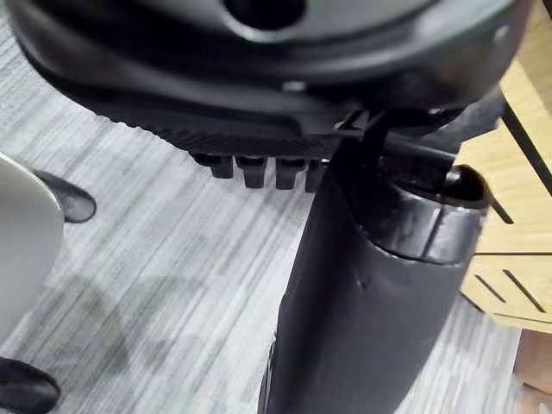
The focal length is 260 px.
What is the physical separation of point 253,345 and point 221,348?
7.9 centimetres

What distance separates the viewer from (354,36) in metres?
0.038

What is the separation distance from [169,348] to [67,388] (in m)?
0.192

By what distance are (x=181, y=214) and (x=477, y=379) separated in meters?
1.275

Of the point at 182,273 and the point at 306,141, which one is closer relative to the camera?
the point at 306,141

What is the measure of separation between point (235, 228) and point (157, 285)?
212 millimetres

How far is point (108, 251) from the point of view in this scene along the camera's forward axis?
530 mm

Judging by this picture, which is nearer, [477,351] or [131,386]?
[131,386]

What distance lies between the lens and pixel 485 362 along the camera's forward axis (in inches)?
40.54

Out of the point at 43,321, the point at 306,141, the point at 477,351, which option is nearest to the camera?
the point at 306,141

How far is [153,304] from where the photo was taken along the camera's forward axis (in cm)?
55.5

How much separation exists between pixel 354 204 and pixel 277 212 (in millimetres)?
627

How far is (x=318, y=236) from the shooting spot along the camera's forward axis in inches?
2.37

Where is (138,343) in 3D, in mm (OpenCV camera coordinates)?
(-314, 263, 540)

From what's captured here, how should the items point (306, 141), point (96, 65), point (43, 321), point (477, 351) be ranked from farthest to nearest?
point (477, 351)
point (43, 321)
point (306, 141)
point (96, 65)

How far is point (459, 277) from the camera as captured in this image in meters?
0.053

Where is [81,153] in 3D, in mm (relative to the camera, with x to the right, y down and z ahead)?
(-422, -138, 522)

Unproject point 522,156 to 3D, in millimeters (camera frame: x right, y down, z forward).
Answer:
(372, -100, 396)

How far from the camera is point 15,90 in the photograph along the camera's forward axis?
483 millimetres

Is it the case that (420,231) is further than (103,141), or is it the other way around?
(103,141)

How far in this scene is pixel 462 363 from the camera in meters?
0.972

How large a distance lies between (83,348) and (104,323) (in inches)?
2.22

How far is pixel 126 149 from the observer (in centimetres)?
55.2
